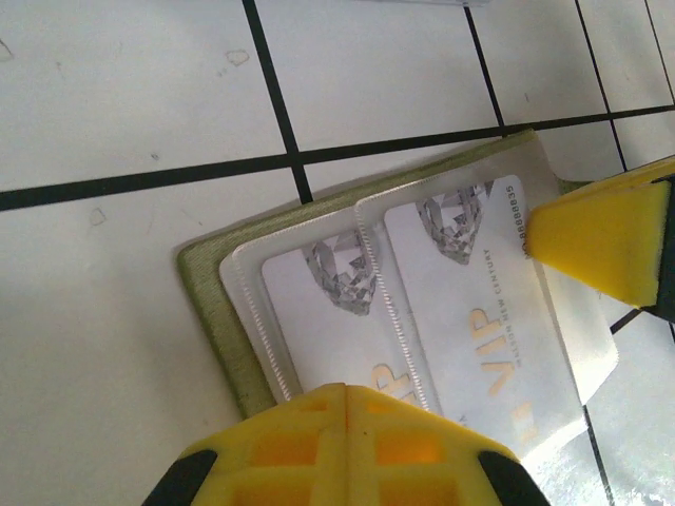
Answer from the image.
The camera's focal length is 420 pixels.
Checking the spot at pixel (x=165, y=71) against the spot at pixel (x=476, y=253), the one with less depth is the spot at pixel (x=165, y=71).
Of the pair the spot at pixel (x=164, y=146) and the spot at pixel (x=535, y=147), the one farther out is the spot at pixel (x=535, y=147).
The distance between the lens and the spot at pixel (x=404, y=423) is 2.9 inches.
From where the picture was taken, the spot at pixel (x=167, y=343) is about 3.6 inches away.
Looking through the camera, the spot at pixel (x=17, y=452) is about 3.0 inches away.
